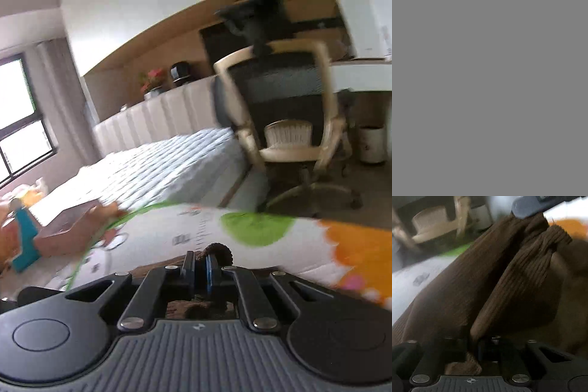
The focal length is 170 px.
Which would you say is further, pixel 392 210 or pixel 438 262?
pixel 392 210

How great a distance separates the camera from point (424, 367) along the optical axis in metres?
0.065

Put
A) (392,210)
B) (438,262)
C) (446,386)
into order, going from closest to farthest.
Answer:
(446,386)
(438,262)
(392,210)

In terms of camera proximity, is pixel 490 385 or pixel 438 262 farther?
pixel 438 262

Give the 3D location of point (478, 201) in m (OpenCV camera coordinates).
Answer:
(-0.115, -1.049, 1.697)

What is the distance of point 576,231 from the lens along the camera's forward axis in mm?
316

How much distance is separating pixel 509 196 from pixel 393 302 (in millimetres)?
1353

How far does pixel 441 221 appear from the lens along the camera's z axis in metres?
0.867

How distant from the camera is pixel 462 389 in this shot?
5.6 cm

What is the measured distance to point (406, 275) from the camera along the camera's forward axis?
0.291m

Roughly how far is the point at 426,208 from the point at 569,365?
1007 mm

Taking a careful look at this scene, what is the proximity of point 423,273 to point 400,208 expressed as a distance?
779mm

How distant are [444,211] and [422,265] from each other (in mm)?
701

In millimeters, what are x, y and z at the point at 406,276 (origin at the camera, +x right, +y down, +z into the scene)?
(-158, -33, 288)

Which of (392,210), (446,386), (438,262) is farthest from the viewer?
(392,210)

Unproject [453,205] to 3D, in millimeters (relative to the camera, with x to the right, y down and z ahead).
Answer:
(-204, -527, 871)

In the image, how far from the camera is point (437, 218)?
0.855 m

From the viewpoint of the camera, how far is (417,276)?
0.280 meters

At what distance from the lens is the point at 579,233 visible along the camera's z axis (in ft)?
1.013

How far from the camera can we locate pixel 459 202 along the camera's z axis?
2.803 ft

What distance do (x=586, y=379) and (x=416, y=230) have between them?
3.336ft

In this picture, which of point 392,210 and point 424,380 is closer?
point 424,380

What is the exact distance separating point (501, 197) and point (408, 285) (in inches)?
56.52
